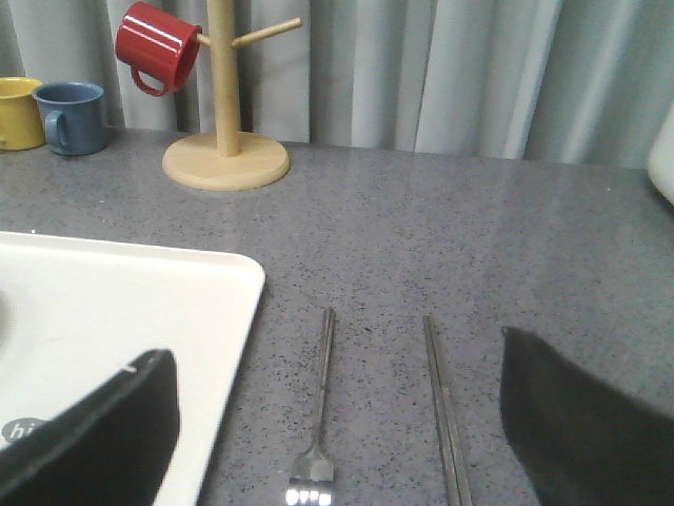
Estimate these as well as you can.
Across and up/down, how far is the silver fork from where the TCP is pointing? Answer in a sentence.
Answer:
Pointing the fingers straight at the silver fork calls for a shift of 0.6 in left and 6.3 in down.
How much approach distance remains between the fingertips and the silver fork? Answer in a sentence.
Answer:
In the pointing direction, the distance still to close between the jaws and the silver fork is 5.4 in.
